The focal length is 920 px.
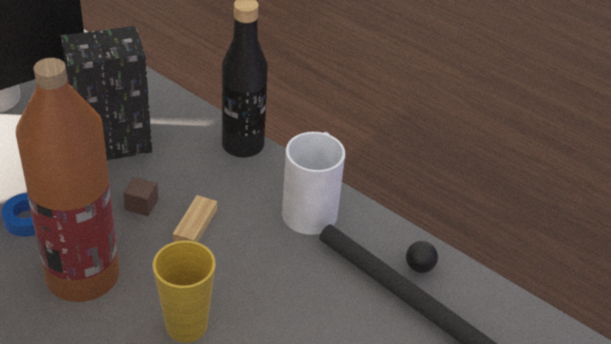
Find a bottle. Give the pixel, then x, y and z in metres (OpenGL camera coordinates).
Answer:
[68,187], at (-0.246, -0.016, -0.958)

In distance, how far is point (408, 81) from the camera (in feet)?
9.004

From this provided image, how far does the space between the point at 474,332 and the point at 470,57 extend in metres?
1.898

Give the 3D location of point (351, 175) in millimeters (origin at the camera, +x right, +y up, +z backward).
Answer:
(121, -8, -2438)

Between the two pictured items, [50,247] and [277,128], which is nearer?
[50,247]

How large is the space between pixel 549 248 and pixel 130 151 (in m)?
1.348

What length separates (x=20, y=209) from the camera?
46.43 inches

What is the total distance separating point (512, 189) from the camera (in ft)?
7.995

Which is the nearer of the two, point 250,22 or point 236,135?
point 250,22

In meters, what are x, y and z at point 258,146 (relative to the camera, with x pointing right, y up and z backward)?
(-0.065, 0.035, -1.283)

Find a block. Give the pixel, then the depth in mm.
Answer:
[196,220], 1171 mm

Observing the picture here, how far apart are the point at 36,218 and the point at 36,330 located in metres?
0.139

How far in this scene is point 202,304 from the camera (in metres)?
1.010

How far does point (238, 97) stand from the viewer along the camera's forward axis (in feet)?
3.975

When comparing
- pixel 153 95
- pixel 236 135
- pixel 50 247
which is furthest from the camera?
pixel 153 95

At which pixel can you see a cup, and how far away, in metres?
(185, 299), 0.989 metres

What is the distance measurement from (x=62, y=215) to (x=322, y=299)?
0.326m

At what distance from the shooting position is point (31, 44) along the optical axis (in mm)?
1190

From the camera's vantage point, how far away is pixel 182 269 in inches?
41.01

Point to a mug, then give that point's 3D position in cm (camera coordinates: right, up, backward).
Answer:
(310, 187), at (0.6, -1.9, -112.9)

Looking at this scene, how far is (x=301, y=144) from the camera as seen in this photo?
3.832ft
